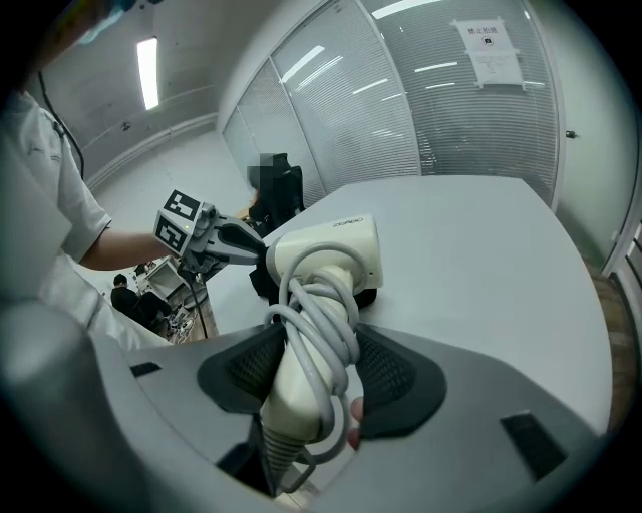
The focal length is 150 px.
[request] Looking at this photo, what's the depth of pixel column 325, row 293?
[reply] 3.8 inches
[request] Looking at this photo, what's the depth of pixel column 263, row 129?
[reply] 65.8 inches
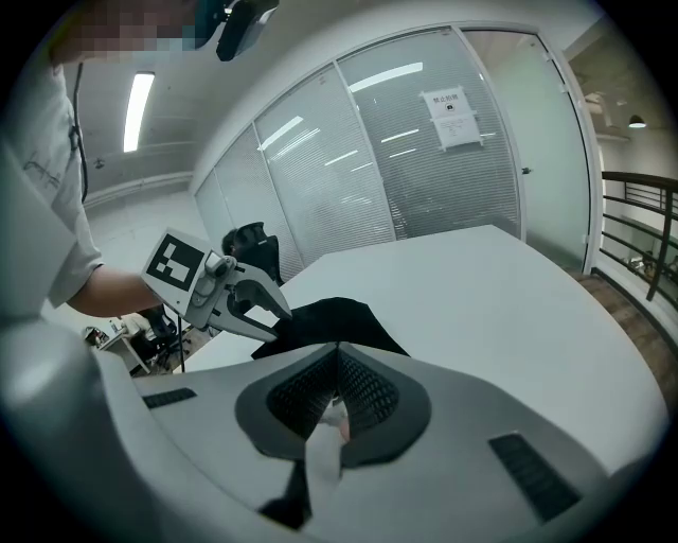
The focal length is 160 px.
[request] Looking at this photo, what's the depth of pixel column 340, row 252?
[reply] 37.9 inches
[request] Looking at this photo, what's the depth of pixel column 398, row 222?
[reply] 49.5 inches
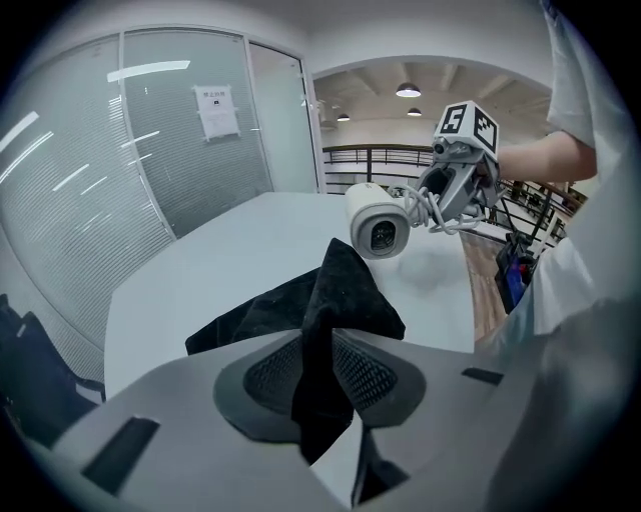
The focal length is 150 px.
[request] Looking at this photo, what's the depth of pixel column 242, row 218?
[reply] 22.6 inches
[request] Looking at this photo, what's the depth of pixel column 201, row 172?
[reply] 34.7 inches
